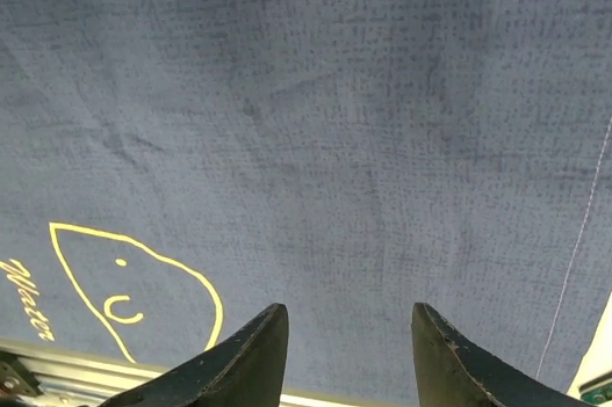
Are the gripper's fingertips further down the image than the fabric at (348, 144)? Yes.
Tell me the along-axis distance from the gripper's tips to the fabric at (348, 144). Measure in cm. Estimated 7.9 centimetres.
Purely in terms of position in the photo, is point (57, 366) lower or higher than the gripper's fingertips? Point (57, 366) is lower in the photo.
